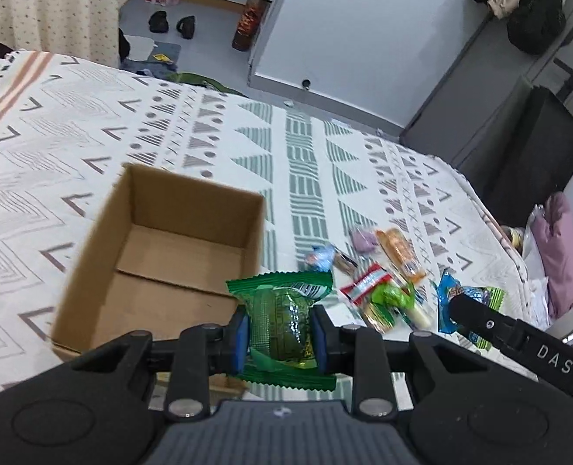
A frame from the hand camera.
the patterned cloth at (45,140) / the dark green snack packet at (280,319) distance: 19.7 inches.
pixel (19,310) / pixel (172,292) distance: 7.2 inches.
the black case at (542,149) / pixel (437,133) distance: 35.2 inches.
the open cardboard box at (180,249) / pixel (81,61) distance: 21.0 inches.
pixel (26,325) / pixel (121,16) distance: 85.5 inches.
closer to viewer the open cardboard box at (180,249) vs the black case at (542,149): The open cardboard box.
